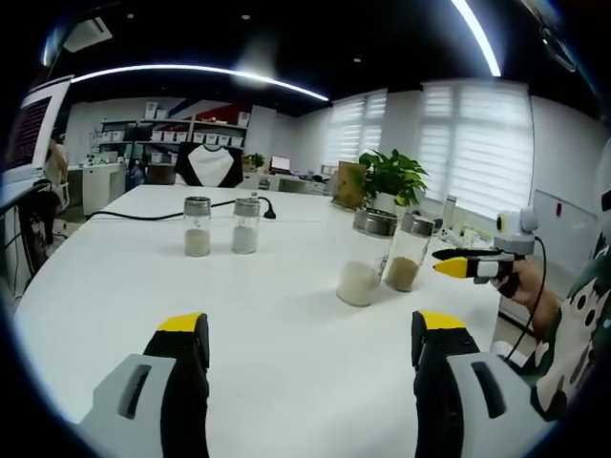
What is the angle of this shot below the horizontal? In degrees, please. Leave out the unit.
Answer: 16
